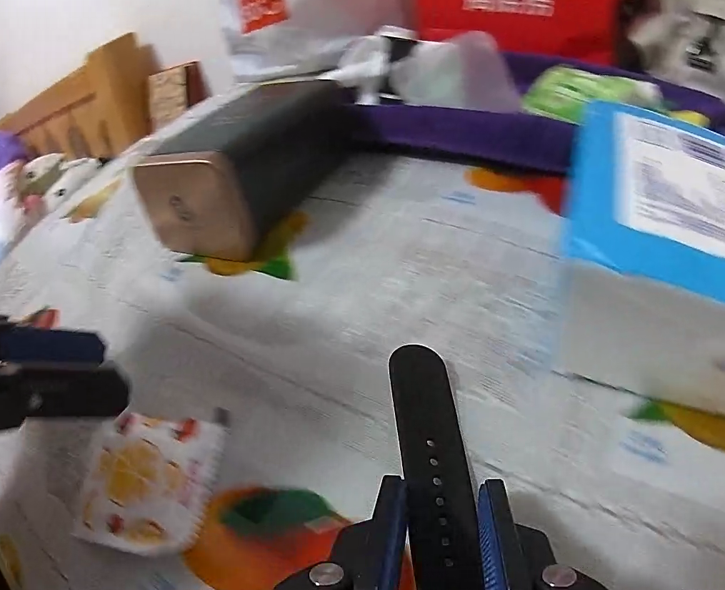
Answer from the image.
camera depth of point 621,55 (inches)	14.9
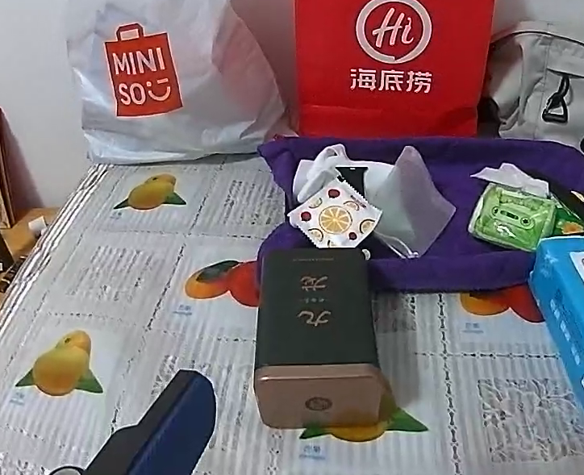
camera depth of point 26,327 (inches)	16.3
